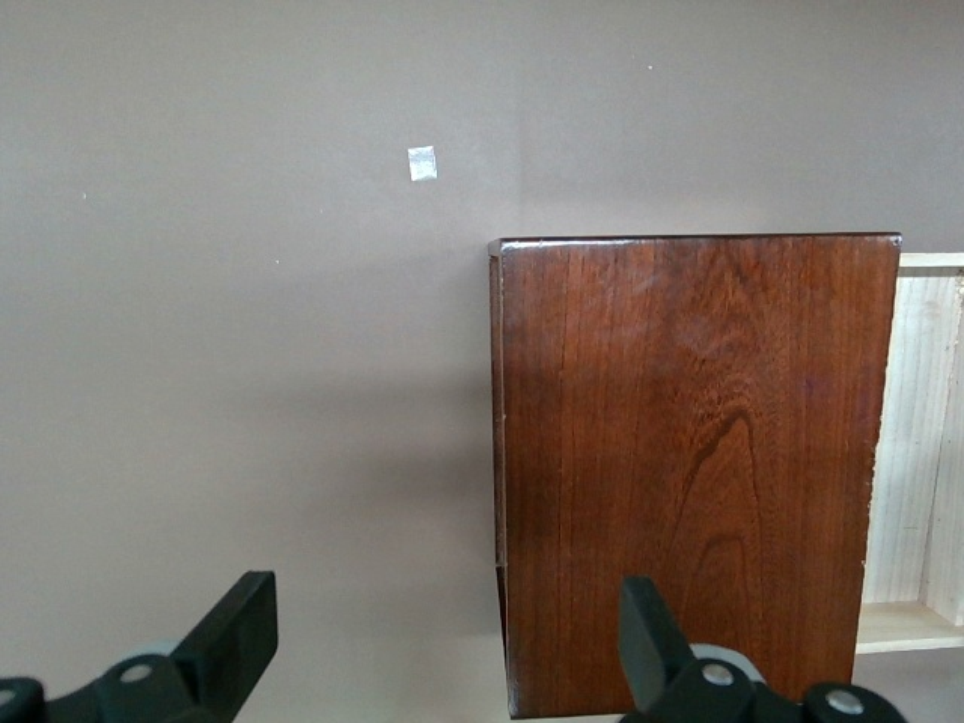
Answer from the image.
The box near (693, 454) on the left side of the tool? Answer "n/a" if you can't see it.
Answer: No
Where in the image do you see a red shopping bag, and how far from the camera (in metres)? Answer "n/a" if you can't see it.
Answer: n/a
